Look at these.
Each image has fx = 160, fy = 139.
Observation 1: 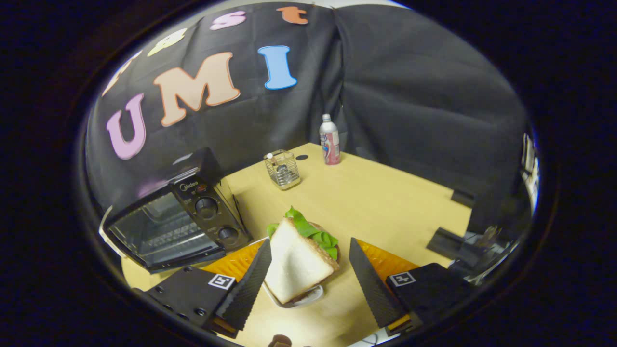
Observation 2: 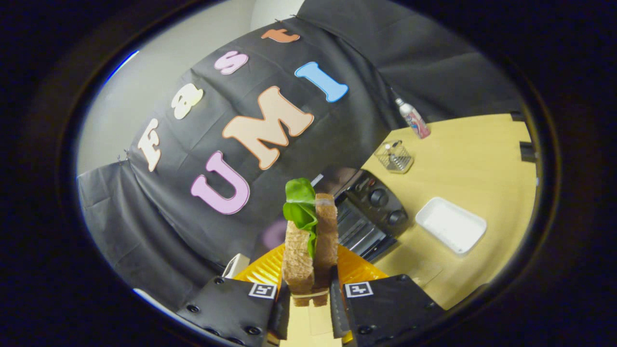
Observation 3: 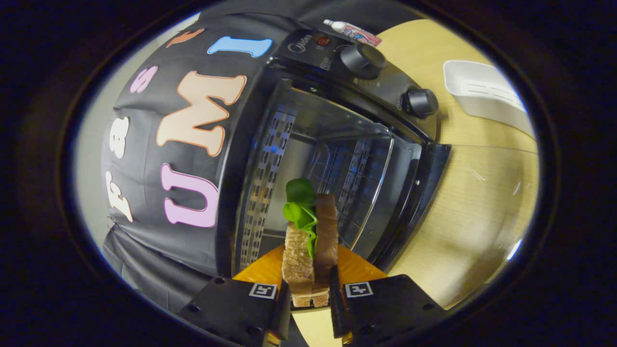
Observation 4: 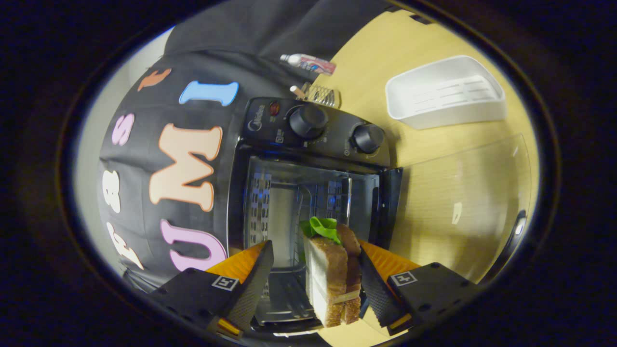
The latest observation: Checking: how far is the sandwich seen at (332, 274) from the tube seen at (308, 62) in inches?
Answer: 22.5 inches
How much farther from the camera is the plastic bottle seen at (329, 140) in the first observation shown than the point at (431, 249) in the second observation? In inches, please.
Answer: 11.9 inches
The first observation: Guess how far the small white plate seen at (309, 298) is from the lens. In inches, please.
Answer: 5.9 inches
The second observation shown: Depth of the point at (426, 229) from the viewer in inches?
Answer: 8.6 inches
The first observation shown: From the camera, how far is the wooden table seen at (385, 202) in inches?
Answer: 13.2 inches
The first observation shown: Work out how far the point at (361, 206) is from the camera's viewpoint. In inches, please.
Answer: 13.4 inches
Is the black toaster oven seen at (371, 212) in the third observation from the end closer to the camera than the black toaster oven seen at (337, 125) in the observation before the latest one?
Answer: no
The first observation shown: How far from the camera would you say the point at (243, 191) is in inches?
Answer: 19.2 inches
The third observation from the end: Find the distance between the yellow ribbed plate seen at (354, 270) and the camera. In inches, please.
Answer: 3.4 inches
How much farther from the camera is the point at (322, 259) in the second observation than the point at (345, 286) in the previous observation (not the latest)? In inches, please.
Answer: 1.3 inches
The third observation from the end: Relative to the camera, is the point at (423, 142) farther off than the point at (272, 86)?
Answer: no
